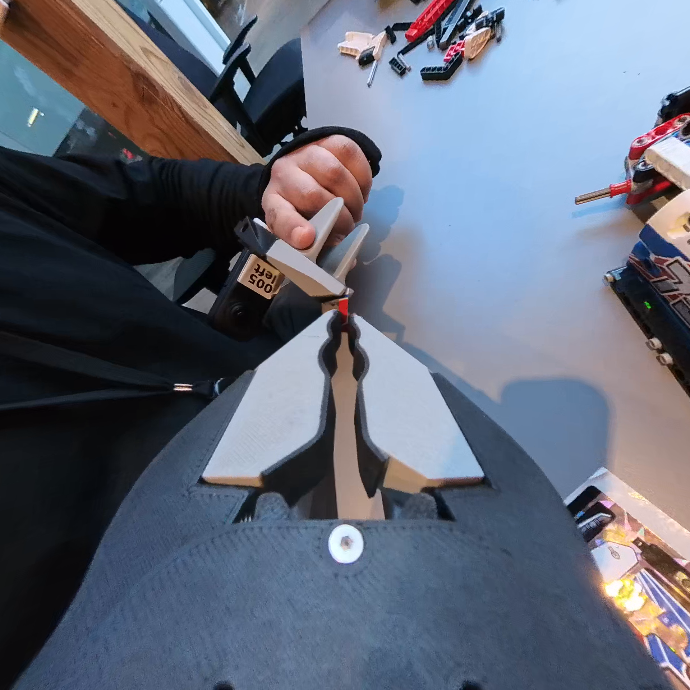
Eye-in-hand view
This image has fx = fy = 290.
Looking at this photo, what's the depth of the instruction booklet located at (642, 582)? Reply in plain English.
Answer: Measured from the camera, the instruction booklet located at (642, 582) is 119 millimetres away.
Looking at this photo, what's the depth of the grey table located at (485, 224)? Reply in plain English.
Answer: Measured from the camera, the grey table located at (485, 224) is 215 millimetres away.
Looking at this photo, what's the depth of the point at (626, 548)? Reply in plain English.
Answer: Measured from the camera, the point at (626, 548) is 124 millimetres away.
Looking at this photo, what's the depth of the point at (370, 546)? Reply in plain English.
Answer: Measured from the camera, the point at (370, 546) is 50 millimetres away.
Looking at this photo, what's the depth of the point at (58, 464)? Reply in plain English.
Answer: Measured from the camera, the point at (58, 464) is 209 millimetres away.
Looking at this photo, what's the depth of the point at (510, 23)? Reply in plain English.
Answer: Measured from the camera, the point at (510, 23) is 269 millimetres away.
